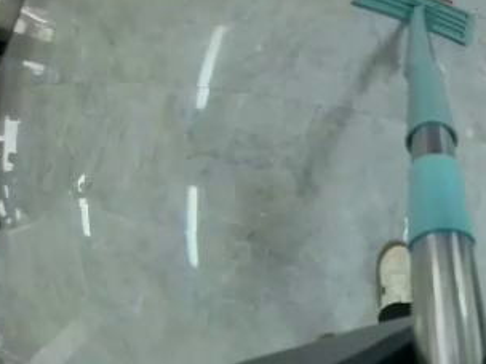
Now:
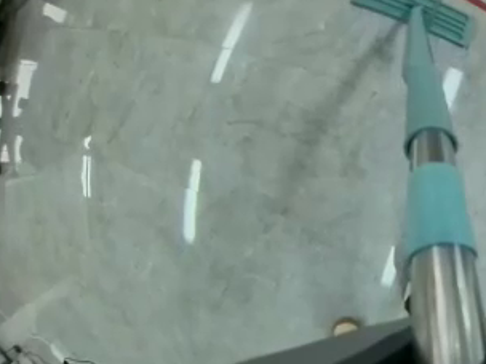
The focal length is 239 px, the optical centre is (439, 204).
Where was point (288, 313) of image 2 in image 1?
[271, 334]
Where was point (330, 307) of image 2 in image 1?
[309, 326]
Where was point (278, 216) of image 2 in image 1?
[245, 242]
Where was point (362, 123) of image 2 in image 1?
[310, 140]
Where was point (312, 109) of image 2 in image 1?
[260, 133]
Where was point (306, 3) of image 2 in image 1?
[242, 28]
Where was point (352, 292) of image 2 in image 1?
[326, 310]
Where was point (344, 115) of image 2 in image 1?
[292, 134]
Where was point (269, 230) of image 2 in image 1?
[239, 256]
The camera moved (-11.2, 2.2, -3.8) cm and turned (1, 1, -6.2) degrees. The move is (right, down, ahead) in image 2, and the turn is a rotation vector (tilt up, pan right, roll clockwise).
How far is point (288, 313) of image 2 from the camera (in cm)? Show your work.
Same point in image 1: (271, 334)
Lens distortion: too large to triangulate
Estimated depth ≈ 62.3 cm
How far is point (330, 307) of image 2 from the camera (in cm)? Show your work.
Same point in image 1: (309, 326)
Lens distortion: too large to triangulate
Estimated depth ≈ 66.2 cm
